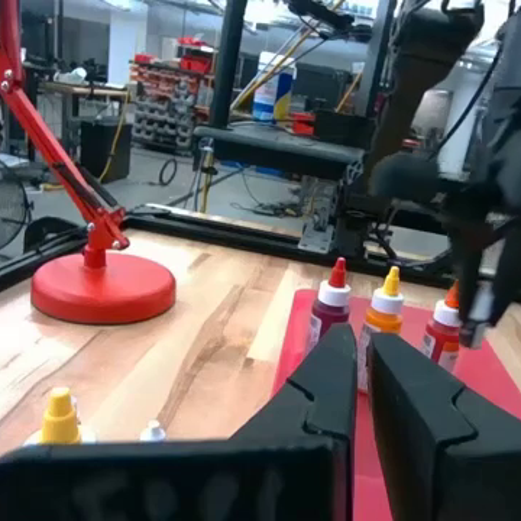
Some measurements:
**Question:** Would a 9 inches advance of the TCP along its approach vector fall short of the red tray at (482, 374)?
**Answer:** Yes

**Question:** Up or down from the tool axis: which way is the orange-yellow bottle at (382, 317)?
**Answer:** down

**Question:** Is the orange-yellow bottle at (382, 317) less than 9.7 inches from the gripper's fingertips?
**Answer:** No

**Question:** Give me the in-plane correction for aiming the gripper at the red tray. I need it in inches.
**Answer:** right: 5.8, down: 8.1

